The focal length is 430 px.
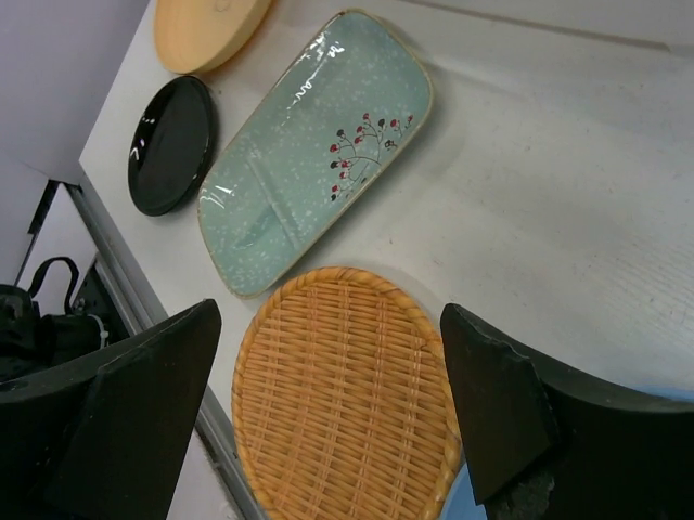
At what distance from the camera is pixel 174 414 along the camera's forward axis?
0.362 feet

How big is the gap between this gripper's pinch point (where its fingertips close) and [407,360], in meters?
0.110

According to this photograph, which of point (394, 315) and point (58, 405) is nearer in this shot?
point (58, 405)

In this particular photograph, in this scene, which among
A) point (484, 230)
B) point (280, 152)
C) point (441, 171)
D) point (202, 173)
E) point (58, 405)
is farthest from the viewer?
point (202, 173)

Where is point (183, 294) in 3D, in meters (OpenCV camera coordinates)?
(-0.158, 0.027, 0.410)

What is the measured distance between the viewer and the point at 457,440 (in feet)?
0.715

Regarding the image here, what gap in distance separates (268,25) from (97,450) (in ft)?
1.349

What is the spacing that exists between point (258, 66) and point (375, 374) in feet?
0.998

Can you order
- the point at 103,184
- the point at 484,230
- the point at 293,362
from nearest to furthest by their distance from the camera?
the point at 484,230
the point at 293,362
the point at 103,184

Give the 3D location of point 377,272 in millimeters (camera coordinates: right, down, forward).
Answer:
(20, 4, 284)

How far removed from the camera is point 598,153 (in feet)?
0.708

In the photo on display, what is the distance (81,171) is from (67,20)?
0.212 m

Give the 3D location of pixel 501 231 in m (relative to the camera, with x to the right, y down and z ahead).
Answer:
(0.087, -0.020, 0.239)

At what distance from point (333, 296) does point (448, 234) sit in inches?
3.30

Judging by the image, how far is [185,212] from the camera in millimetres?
428

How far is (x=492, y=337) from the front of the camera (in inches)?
4.27

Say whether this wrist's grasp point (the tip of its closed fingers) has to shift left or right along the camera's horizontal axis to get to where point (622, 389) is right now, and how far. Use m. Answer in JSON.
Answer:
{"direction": "right", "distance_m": 0.057}

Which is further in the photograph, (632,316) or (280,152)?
(280,152)

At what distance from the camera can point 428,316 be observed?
0.258 meters

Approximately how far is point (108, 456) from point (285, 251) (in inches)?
10.08

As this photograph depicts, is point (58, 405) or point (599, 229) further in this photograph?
point (599, 229)

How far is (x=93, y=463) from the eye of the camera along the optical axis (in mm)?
76

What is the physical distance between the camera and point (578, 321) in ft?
0.689

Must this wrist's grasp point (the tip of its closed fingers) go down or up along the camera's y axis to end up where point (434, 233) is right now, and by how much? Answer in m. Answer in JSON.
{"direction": "up", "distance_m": 0.037}

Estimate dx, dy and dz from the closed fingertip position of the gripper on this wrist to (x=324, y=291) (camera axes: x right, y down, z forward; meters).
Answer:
(-0.009, 0.000, 0.135)

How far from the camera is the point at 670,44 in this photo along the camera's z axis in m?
0.203

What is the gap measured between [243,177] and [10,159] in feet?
1.454
